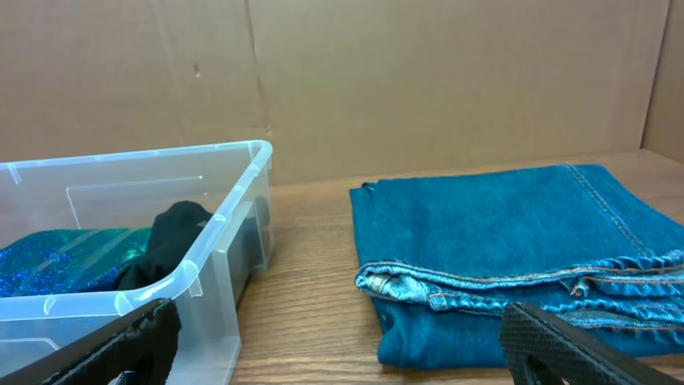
1. How far is the fingertip position from the jeans at <542, 236>?
Roughly 308 mm
2. How far must you still advance to be level with the black garment at <182, 220>?
Roughly 272 mm
3. Tell me if the black garment at <182, 220> is further right than the fingers.
No
